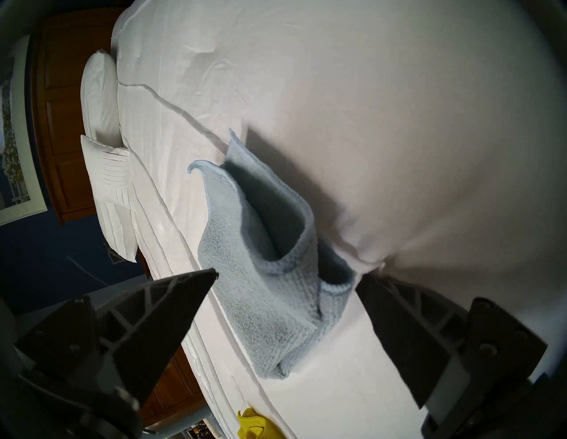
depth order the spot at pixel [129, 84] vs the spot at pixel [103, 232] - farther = the spot at pixel [103, 232]
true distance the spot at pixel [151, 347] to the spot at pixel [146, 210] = 78 cm
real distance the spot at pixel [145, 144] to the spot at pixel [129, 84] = 26 cm
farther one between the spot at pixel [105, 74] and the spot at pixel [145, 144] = the spot at pixel [105, 74]
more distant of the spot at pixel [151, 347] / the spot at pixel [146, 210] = the spot at pixel [146, 210]
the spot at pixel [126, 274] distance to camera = 232 cm
